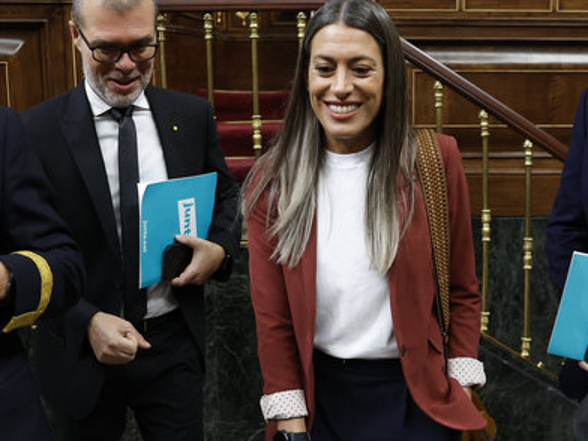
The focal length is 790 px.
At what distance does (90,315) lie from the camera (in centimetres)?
171

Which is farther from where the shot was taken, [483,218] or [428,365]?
[483,218]

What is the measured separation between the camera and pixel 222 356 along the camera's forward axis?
2.96m

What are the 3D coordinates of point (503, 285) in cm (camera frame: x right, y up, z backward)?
(94, -29, -351)

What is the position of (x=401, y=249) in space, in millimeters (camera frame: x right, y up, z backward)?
(198, -55, -1450)

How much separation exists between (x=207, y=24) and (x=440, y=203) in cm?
172

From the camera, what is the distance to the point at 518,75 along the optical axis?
398cm

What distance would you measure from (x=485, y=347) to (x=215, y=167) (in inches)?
60.5

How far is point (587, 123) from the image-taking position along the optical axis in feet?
6.06

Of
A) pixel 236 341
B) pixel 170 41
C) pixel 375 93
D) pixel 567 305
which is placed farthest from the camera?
pixel 170 41

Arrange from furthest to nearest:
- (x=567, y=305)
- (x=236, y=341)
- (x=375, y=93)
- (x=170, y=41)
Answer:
(x=170, y=41)
(x=236, y=341)
(x=567, y=305)
(x=375, y=93)

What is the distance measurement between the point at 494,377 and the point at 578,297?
1.51 metres

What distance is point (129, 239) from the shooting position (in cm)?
180

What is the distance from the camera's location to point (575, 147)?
1886mm

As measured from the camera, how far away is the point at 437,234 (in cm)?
151

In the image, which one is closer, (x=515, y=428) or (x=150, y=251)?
(x=150, y=251)

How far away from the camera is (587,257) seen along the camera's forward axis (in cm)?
165

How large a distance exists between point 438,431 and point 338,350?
251mm

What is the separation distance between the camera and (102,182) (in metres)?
1.77

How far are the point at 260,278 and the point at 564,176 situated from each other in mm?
852

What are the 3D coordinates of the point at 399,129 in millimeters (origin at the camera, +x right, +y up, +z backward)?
(197, 168, -1475)

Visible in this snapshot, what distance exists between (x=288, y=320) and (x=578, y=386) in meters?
0.78

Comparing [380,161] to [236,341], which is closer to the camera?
[380,161]
